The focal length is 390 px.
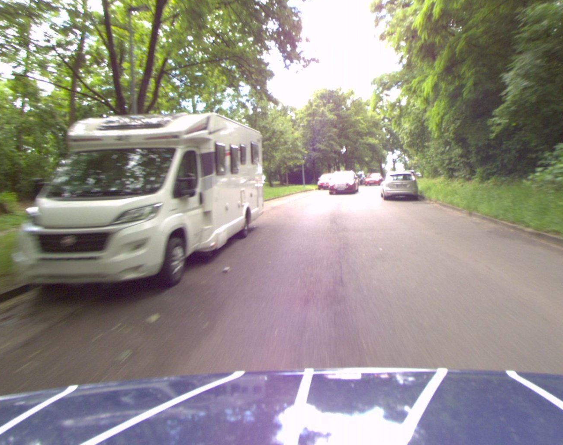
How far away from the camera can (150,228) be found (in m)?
5.39

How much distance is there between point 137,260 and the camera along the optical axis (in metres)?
5.17

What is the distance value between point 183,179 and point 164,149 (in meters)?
0.76

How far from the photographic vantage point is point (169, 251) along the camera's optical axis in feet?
18.8

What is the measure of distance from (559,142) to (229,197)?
386 inches

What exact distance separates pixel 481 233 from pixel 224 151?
21.4 ft

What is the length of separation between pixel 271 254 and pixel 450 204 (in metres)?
9.29

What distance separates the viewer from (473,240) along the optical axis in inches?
340

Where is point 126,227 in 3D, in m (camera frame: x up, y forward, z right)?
(-0.03, 5.40, -2.03)

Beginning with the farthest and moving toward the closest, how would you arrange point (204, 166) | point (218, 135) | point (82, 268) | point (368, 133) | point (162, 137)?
point (368, 133)
point (218, 135)
point (204, 166)
point (162, 137)
point (82, 268)

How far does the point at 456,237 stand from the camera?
29.6 feet

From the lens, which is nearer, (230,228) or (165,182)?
(165,182)

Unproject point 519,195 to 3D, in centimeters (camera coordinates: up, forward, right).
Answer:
(78, 1089, 688)

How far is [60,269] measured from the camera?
5.09m

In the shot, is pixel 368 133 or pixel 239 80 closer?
pixel 239 80

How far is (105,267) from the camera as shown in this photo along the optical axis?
500 centimetres

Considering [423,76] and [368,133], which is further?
[368,133]

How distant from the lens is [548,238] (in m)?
7.59

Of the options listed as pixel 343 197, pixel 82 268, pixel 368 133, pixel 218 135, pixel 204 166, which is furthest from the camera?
pixel 368 133

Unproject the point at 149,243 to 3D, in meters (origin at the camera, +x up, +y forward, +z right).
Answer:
(-0.24, 5.28, -1.68)

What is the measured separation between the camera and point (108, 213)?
19.7 ft

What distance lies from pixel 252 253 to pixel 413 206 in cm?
1006

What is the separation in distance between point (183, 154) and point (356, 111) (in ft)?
167
